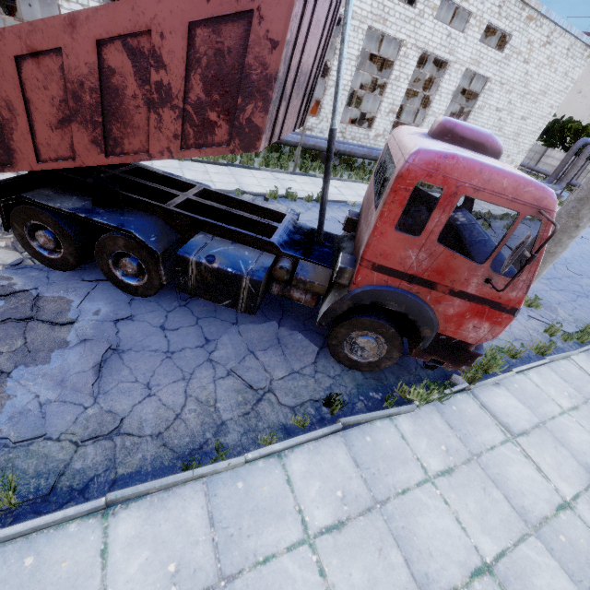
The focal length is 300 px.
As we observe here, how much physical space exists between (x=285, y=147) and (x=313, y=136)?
210 cm

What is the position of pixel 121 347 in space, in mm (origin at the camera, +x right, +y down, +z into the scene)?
(-2770, 830, 4703)

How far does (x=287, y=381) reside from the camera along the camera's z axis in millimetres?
4961

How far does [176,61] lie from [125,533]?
495cm

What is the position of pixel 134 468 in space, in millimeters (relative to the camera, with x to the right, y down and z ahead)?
(-1898, 2050, 3480)

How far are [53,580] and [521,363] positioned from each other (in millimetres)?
8678

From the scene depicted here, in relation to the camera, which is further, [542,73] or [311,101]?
[542,73]

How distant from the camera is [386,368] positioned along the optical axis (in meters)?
5.75

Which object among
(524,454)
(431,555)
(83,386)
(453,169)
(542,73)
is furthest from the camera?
(542,73)

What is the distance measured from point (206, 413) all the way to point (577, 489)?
5.92 metres

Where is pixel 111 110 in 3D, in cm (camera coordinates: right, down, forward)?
(-223, -224, 357)

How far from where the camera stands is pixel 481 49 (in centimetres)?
2084

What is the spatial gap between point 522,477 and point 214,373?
5.11 m

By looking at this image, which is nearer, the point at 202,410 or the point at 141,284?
the point at 202,410

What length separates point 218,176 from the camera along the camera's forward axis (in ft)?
38.4

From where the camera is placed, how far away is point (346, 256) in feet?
15.2

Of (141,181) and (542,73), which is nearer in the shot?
(141,181)

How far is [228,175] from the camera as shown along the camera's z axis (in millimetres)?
12078

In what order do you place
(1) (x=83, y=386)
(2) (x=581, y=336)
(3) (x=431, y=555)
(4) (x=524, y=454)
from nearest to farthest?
(3) (x=431, y=555) < (1) (x=83, y=386) < (4) (x=524, y=454) < (2) (x=581, y=336)

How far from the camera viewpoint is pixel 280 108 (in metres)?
3.62

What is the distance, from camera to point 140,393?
4.20 metres

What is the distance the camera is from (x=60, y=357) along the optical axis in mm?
4223

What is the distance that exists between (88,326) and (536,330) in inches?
423
